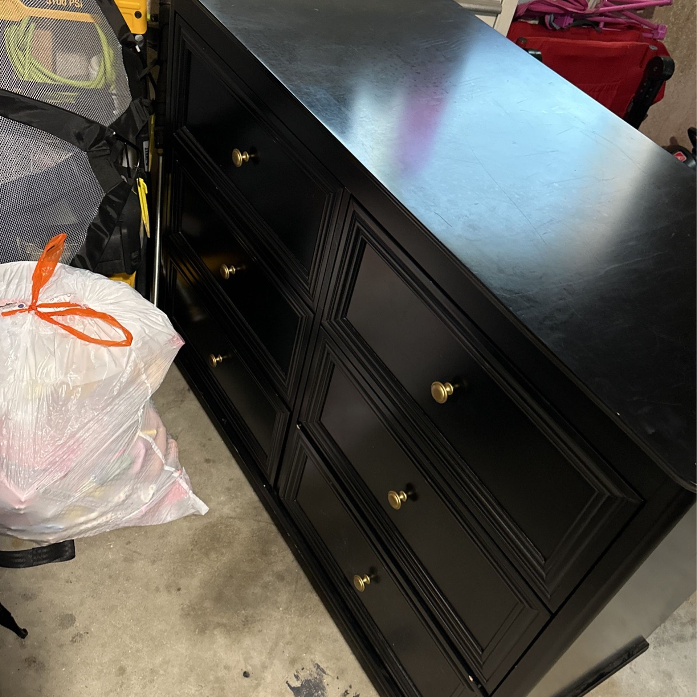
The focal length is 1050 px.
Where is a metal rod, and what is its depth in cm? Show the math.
Location: (157, 238)
Opposite edges: (154, 304), (161, 152)
Size in pixels = sqrt((161 - 154)^2 + (304 - 152)^2) = 152 px
True size: about 37.7 cm
Depth = focal length * true size / size in pixels = 1050 * 37.7 / 152 = 260.4 cm
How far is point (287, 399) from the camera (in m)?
2.21
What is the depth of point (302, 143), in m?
1.92
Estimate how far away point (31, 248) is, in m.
2.24
